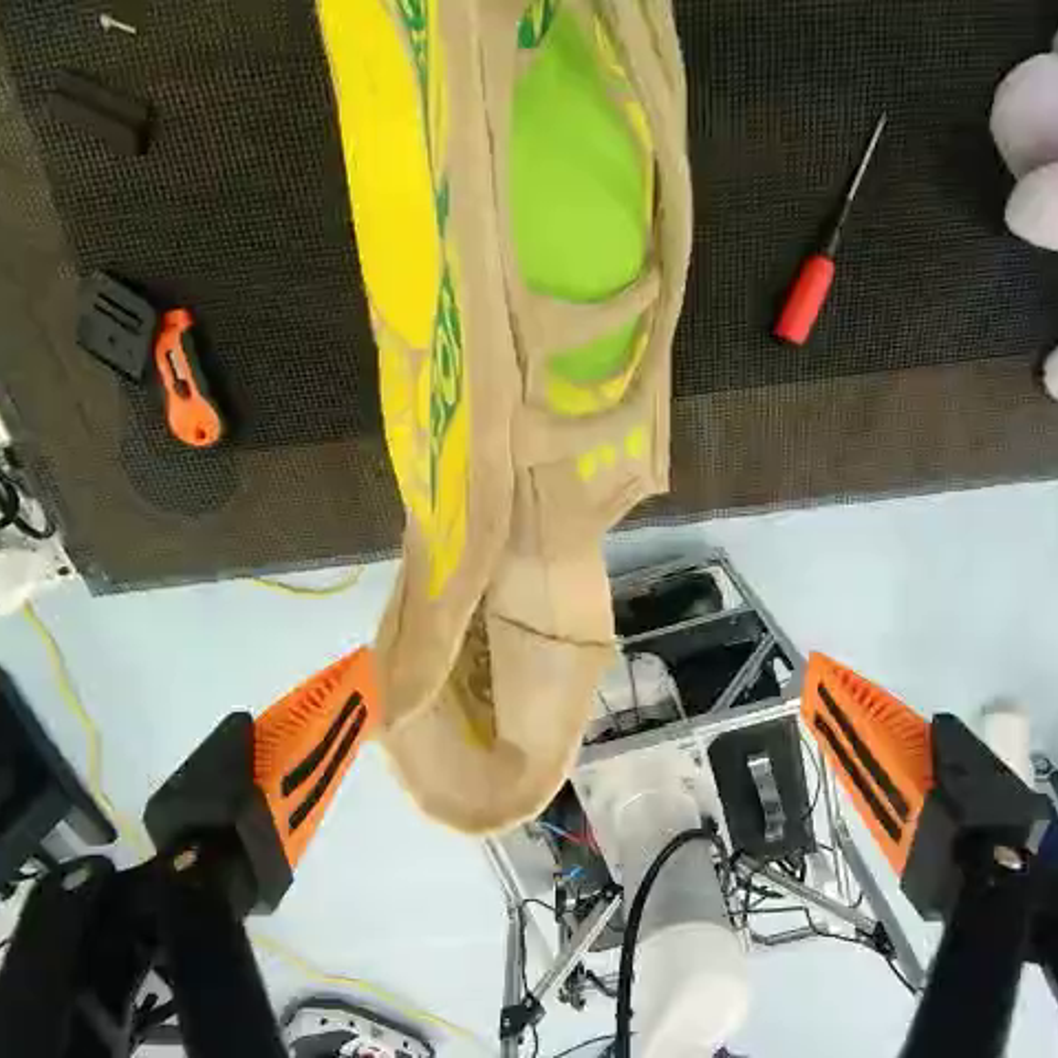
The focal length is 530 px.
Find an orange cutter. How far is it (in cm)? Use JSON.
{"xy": [188, 382], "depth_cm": 41.0}
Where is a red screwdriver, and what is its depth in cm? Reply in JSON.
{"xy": [810, 296], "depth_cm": 41.0}
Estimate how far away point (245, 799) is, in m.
0.113
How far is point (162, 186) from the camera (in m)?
0.368
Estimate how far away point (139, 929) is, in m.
0.104
